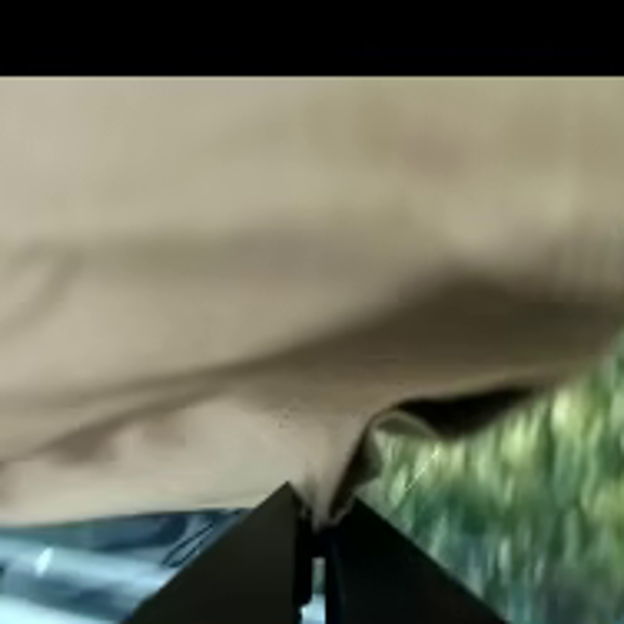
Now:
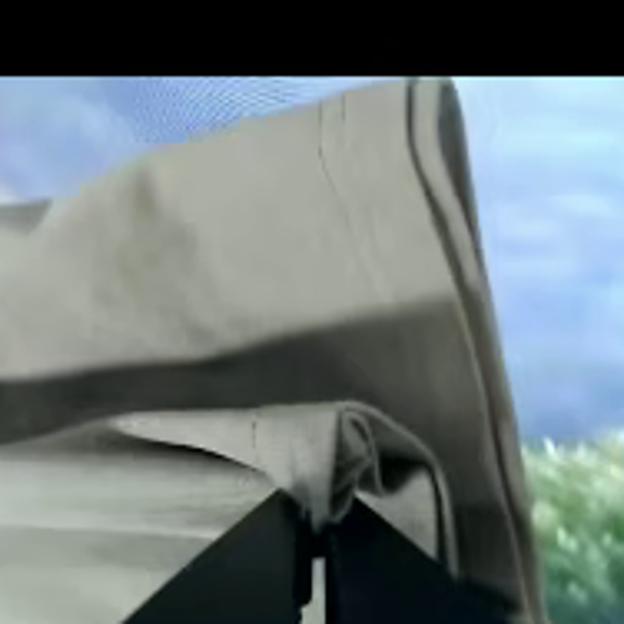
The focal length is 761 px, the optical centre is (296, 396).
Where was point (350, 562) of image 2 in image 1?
on the gripper
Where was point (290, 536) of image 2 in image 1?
on the gripper
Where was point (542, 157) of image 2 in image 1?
out of view
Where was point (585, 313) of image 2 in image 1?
out of view
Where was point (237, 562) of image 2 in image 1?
on the gripper
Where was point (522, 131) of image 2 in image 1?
out of view
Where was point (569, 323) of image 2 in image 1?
out of view
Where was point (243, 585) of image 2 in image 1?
on the gripper
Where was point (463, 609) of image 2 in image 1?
on the gripper
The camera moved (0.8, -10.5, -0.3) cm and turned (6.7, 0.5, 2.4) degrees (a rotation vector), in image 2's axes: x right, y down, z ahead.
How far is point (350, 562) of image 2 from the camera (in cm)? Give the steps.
In image 1: it moves with the camera, so can't triangulate
Depth by eye ≈ 12.2 cm
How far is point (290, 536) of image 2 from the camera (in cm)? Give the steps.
In image 1: it moves with the camera, so can't triangulate
Depth by eye ≈ 13.2 cm
